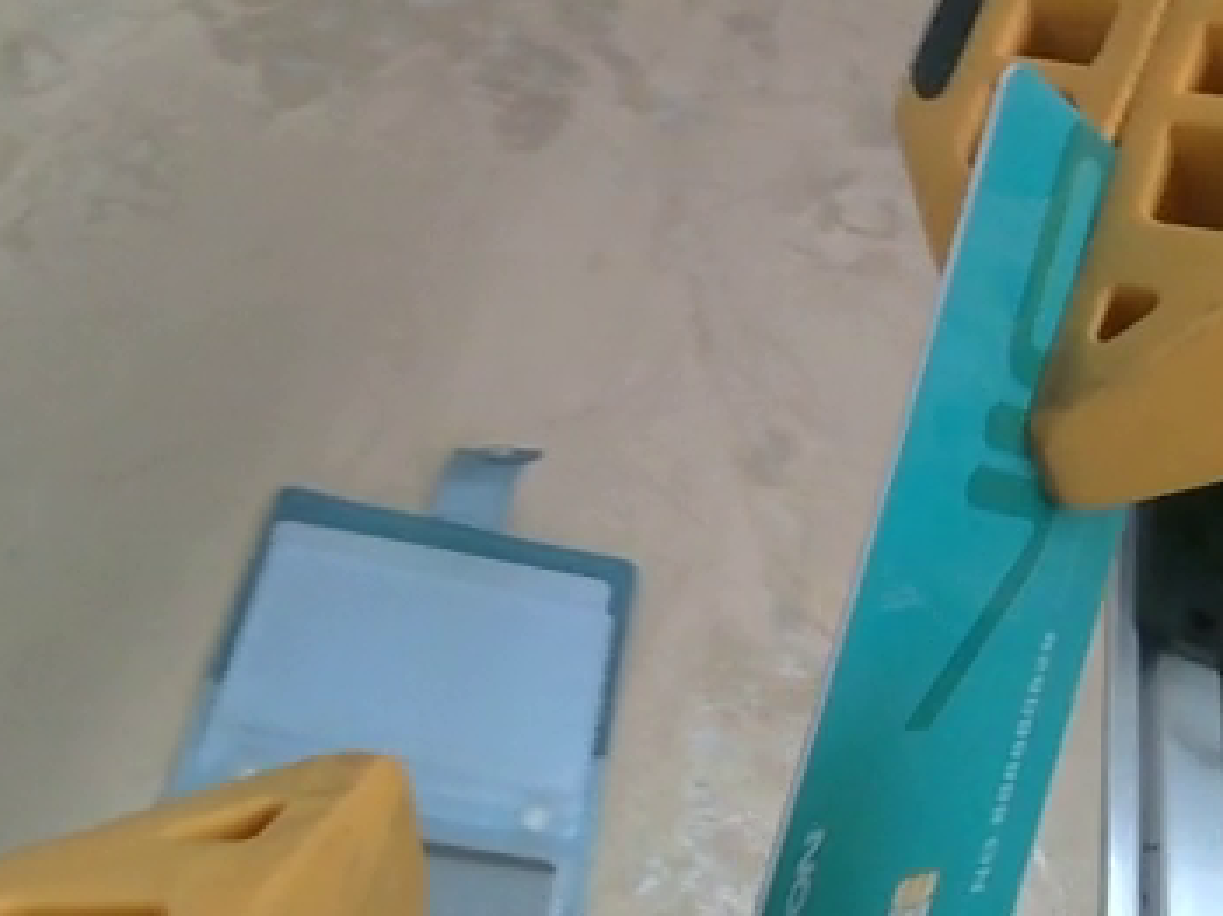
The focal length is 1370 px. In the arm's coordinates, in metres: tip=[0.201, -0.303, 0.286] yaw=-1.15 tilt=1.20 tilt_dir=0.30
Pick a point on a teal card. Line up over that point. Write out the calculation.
Teal card: pixel (910, 816)
Going straight down, the gripper lands at: (753, 880)
Gap right in the picture: about 0.017 m
Gap up in the picture: about 0.010 m
Picture right, in the arm's axes = (cos(yaw), sin(yaw)) = (cos(-1.15), sin(-1.15)) = (0.408, -0.913)
Picture up, in the arm's axes = (-sin(yaw), cos(yaw)) = (0.913, 0.408)
Move = gap right * picture right + gap up * picture up = 0.017 * (0.408, -0.913) + 0.010 * (0.913, 0.408) = (0.016, -0.011) m
New position = tip + move = (0.201, -0.303) + (0.016, -0.011) = (0.217, -0.314) m
Length of the move = sqrt(0.016^2 + (-0.011)^2) = 0.019 m
Lined up before moving (within 0.02 m)? 0.019 < 0.02, so yes
